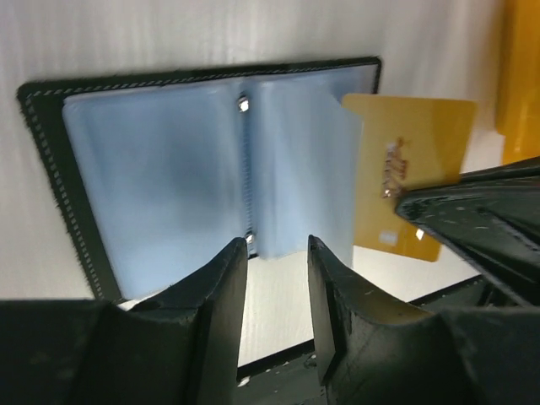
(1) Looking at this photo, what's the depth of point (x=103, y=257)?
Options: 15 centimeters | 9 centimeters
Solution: 15 centimeters
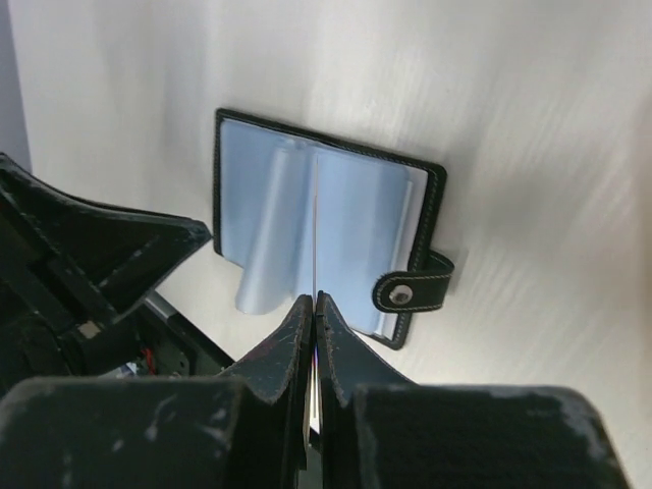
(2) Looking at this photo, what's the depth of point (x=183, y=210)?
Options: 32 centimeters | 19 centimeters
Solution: 32 centimeters
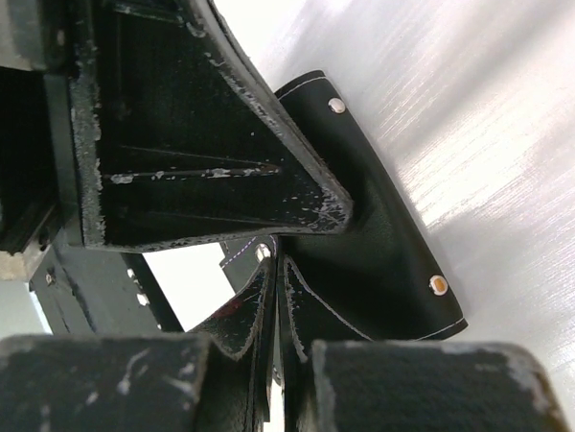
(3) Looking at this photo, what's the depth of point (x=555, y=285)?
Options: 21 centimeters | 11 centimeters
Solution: 11 centimeters
